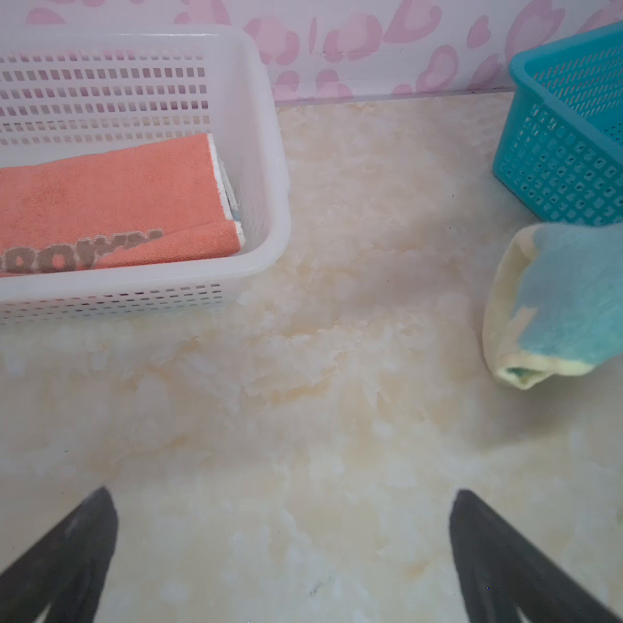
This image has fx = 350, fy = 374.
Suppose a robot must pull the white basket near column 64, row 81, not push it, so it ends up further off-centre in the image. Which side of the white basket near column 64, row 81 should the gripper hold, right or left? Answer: Left
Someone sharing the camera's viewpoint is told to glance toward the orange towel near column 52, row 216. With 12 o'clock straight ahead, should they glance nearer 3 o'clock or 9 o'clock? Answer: 9 o'clock
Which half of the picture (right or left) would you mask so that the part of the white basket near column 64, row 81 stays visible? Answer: Right
